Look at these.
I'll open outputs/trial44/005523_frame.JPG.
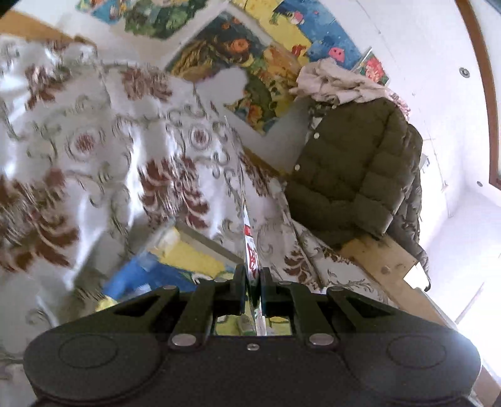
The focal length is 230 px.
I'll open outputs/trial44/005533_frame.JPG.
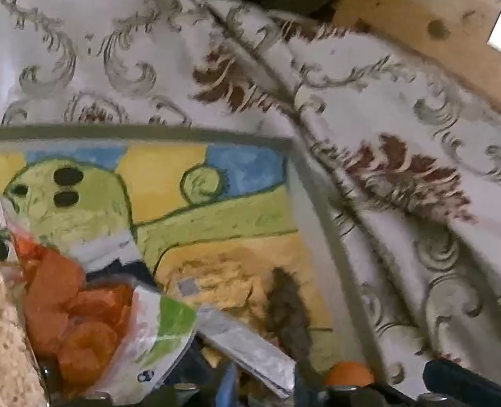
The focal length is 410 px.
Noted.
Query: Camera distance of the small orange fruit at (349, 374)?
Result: 20.3 centimetres
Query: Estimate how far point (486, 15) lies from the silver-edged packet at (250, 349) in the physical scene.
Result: 47.4 centimetres
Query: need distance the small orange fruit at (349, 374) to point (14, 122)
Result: 35.1 centimetres
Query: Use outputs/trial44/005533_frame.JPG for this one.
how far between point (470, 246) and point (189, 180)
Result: 21.9 centimetres
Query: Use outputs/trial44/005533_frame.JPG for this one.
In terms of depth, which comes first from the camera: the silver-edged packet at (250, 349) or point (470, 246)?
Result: the silver-edged packet at (250, 349)
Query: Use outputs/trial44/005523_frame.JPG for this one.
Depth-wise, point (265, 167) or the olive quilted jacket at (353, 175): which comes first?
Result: the olive quilted jacket at (353, 175)
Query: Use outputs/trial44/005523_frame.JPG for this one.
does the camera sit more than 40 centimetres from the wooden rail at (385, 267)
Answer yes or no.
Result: yes
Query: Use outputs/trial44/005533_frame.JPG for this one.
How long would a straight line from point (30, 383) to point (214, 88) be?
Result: 36.8 centimetres
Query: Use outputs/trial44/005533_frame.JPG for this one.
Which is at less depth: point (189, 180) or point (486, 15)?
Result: point (189, 180)
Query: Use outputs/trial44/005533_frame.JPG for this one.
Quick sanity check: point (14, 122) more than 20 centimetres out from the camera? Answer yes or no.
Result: yes
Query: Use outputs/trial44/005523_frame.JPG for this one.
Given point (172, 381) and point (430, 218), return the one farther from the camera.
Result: point (430, 218)
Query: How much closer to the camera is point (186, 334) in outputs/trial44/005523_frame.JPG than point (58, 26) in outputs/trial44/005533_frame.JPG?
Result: 32.6 centimetres
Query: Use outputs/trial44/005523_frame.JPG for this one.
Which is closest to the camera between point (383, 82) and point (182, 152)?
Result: point (182, 152)
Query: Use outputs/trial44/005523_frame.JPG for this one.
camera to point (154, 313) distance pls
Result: 7.2 centimetres
